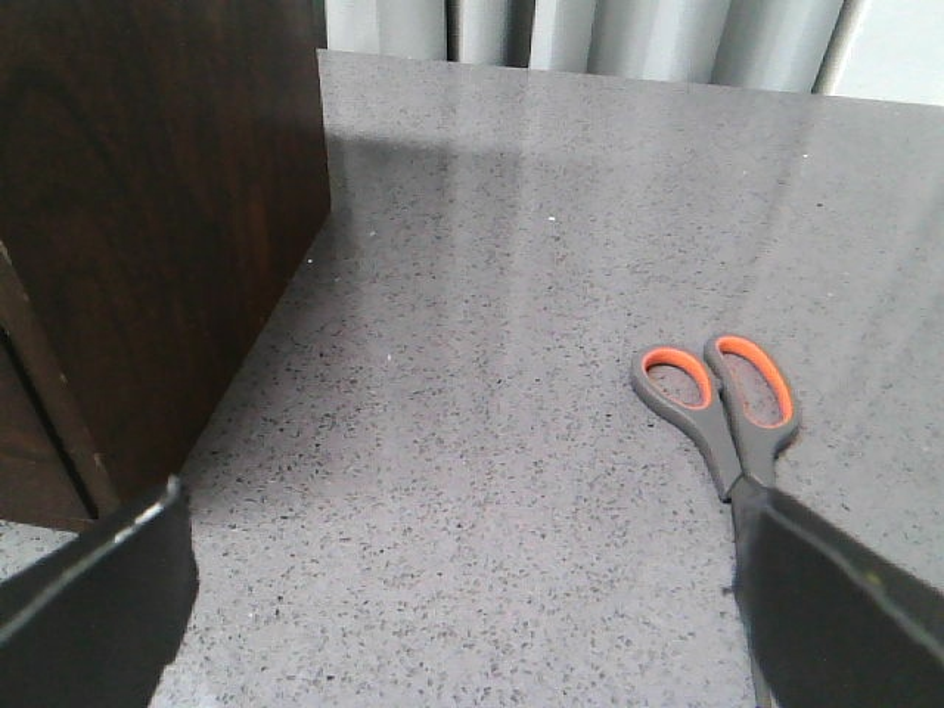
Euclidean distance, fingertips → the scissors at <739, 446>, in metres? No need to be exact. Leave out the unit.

0.24

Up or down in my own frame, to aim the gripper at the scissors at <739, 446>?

down

